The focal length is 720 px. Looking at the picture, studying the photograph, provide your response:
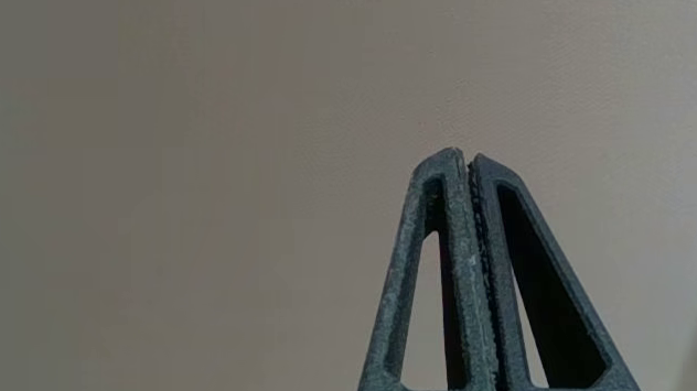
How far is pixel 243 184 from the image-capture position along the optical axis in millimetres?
472

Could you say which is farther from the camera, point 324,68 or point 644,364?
point 644,364

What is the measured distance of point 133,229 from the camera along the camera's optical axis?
500 mm

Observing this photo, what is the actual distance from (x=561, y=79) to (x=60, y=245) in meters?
0.353

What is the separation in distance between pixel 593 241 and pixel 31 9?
37.9 cm

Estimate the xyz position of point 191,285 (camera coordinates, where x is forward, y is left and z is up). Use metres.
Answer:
(0.534, 0.114, -0.066)

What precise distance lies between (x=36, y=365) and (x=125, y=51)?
318mm

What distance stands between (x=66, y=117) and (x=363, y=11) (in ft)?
0.626

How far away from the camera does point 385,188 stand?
469mm

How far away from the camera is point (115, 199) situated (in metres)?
0.484

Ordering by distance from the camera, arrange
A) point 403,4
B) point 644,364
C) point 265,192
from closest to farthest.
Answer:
point 403,4 → point 265,192 → point 644,364

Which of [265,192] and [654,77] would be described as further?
[265,192]

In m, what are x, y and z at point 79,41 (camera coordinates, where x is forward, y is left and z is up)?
(0.409, 0.148, 0.085)

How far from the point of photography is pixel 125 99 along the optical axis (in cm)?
43.2

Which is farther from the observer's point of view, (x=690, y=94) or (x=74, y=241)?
(x=74, y=241)

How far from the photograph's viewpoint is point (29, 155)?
462mm

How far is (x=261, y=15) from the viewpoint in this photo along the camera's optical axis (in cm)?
39.4

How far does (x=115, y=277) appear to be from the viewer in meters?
0.531

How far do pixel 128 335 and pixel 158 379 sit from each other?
59 millimetres

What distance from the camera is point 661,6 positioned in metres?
0.380

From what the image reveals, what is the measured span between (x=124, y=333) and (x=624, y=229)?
15.16 inches

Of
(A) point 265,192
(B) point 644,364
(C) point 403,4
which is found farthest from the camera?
(B) point 644,364

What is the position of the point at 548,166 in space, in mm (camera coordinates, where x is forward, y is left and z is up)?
(454, -129, 18)
